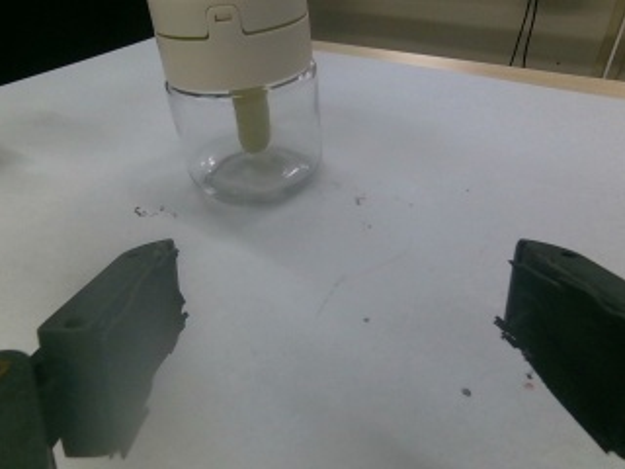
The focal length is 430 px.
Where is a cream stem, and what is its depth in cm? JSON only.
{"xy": [250, 118], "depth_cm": 22.0}
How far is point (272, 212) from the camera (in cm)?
24.5
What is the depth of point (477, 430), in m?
0.14
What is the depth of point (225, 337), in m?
0.18
